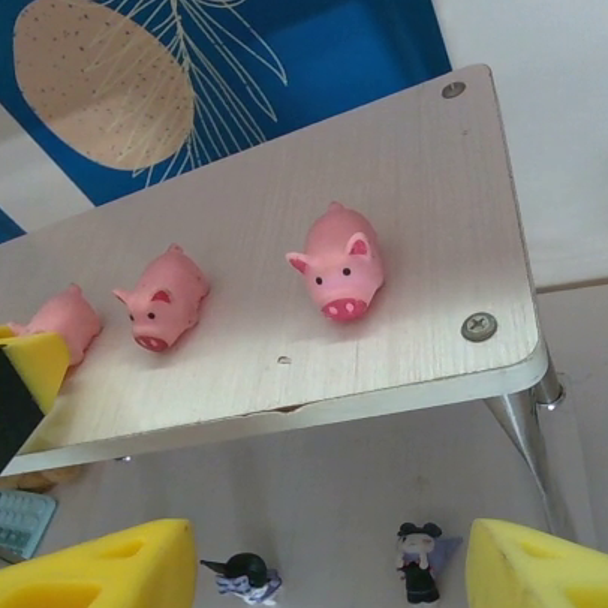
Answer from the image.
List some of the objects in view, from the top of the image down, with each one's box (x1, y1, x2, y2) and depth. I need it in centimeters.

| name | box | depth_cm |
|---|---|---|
| pink toy pig | [286, 202, 383, 320] | 21.9 |
| pink toy pig | [114, 244, 210, 352] | 25.9 |
| small anime figurine | [199, 553, 283, 605] | 45.2 |

